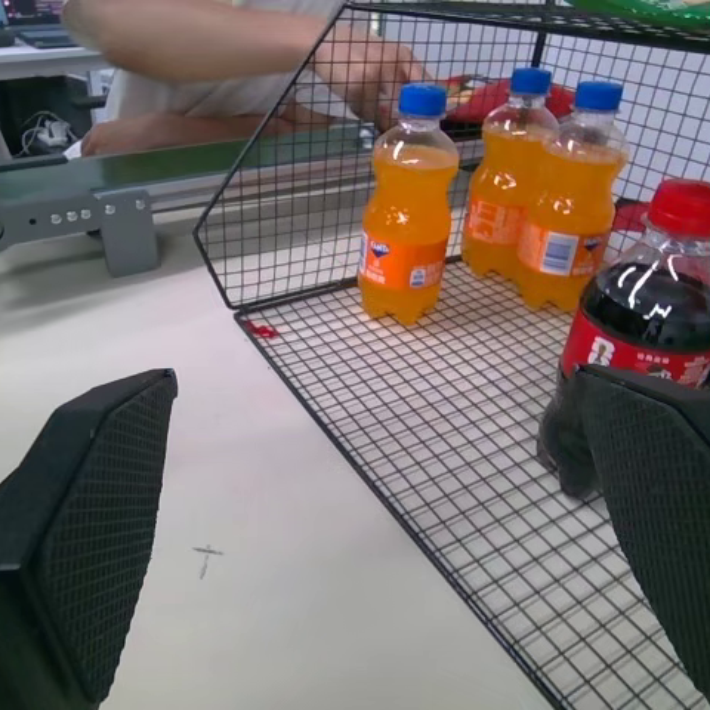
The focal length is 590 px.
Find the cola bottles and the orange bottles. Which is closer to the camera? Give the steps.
Cola bottles: pixel (638, 324), depth: about 27.4 cm
Orange bottles: pixel (506, 193), depth: about 46.7 cm
Compare the depths: 27.4 < 46.7
Closer: cola bottles
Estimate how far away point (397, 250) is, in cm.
41.3
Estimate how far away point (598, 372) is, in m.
0.096
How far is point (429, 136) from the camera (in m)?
0.385
